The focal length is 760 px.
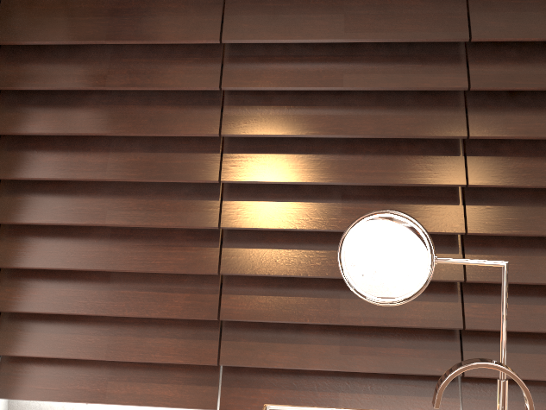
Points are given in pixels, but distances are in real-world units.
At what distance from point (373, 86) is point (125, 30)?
1040mm

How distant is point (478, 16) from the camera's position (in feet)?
9.92

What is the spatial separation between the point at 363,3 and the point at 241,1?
1.65ft

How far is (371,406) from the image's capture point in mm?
3170

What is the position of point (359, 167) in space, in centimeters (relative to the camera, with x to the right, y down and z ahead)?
(35, -15, 310)

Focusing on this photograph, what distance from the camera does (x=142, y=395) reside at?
324 centimetres

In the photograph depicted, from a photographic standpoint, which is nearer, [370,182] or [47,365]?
[370,182]

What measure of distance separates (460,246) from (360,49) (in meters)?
0.89

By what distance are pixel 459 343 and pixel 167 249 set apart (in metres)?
1.25

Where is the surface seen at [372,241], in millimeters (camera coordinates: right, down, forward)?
(190, 69, 1487)

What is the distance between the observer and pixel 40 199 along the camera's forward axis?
10.6 ft

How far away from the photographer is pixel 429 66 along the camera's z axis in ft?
10.0

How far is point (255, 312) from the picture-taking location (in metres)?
3.16

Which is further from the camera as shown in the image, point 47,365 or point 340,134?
point 47,365

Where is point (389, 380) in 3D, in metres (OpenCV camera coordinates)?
(0.48, 0.72, 3.21)

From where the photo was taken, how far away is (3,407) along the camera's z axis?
11.2ft

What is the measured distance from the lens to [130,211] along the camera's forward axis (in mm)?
3183

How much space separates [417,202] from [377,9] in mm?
796

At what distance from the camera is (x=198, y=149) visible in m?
3.18

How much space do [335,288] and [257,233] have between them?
392 mm
